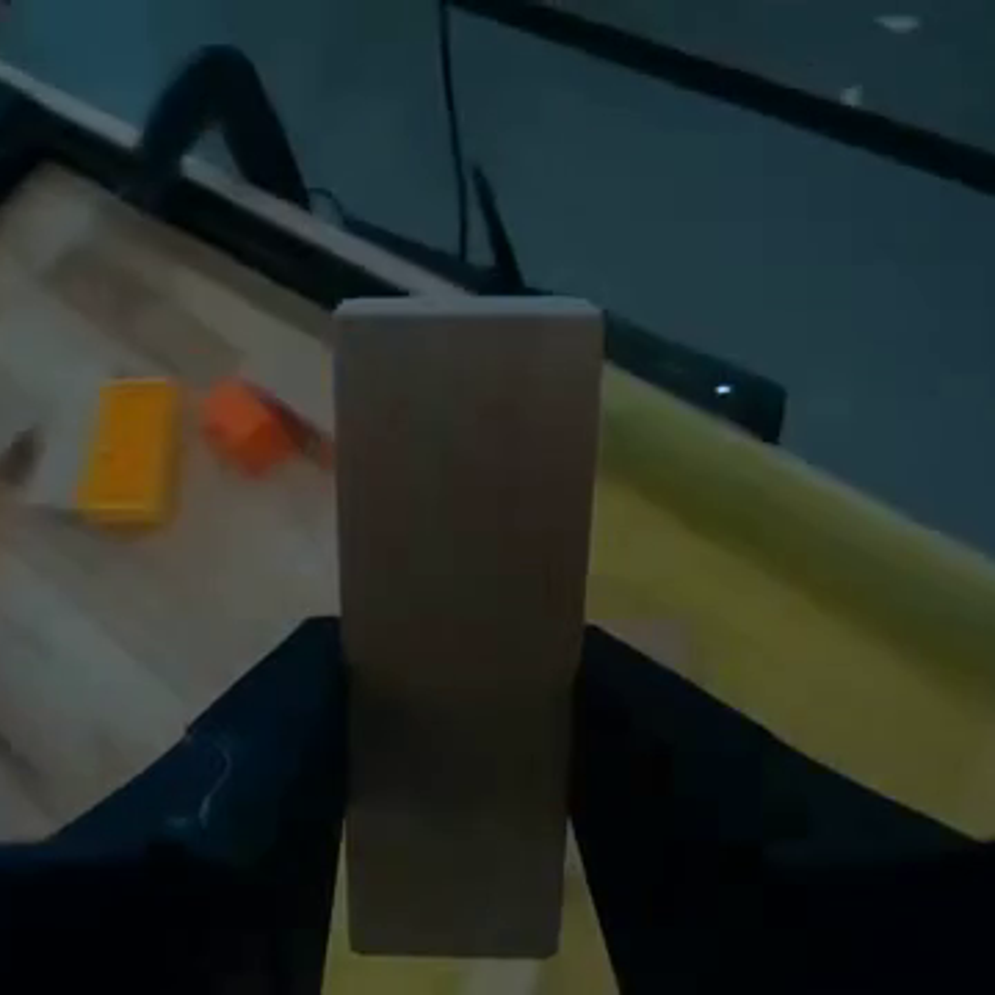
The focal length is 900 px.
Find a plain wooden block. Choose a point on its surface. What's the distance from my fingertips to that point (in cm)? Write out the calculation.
Where the fingertips would meet: at (459, 654), depth ~ 10.9 cm
Plain wooden block: at (465, 371), depth ~ 8.7 cm
Forward = object depth - fingertip depth = 8.7 - 10.9 = -2.2 cm
Right of the fingertips ~ -0.2 cm
Down from the fingertips ~ -3.1 cm
Distance = sqrt(forward**2 + right**2 + down**2) = sqrt((-2.2)**2 + (-0.2)**2 + (-3.1)**2) = 3.8 cm
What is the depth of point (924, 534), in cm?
27.6
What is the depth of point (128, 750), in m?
0.36
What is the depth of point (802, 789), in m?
0.07
